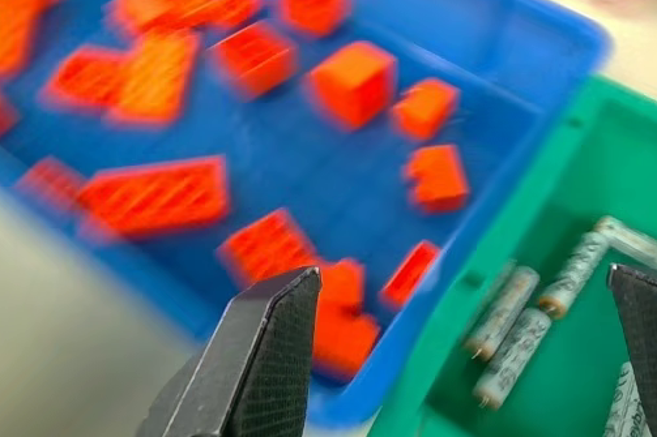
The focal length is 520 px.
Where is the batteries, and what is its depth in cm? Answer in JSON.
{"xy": [524, 326], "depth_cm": 23.2}
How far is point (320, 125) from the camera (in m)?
0.291
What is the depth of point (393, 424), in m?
0.155
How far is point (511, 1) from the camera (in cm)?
26.4
